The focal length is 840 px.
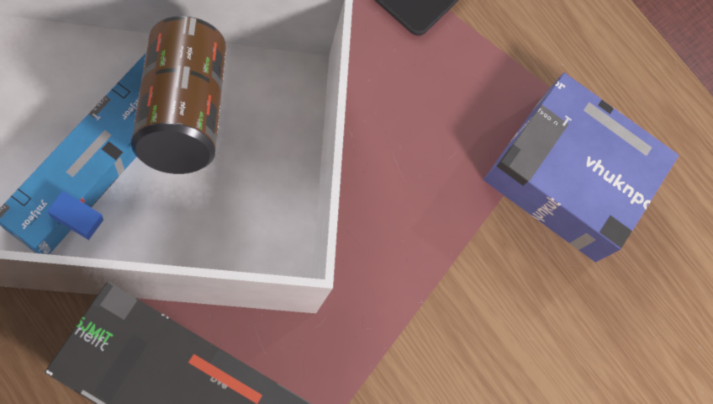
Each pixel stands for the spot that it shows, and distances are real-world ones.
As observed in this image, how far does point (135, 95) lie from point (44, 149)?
0.099 m

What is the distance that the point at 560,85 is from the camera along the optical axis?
0.797 m

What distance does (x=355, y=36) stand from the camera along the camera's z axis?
84.1 centimetres

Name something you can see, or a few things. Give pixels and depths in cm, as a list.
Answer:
- can (180, 96): 65.8 cm
- box (582, 169): 77.5 cm
- block (76, 215): 68.9 cm

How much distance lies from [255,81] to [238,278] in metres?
0.246

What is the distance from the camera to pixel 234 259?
756mm

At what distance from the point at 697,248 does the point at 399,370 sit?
1.071 ft

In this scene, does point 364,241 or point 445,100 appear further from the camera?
point 445,100

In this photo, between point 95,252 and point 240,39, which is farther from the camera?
point 240,39

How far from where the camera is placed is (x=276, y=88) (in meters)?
0.809

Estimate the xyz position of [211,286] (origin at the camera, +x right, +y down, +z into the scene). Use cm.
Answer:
(-11.5, 6.7, 66.5)

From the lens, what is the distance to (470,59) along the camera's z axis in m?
0.854

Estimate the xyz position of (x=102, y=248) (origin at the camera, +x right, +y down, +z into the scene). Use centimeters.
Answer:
(-22.3, 4.1, 74.0)

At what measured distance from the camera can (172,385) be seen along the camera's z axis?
51.9 cm

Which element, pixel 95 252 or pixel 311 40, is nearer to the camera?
pixel 95 252

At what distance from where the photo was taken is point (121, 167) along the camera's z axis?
750 millimetres

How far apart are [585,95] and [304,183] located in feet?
0.915

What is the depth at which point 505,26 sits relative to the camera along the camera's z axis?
0.872m
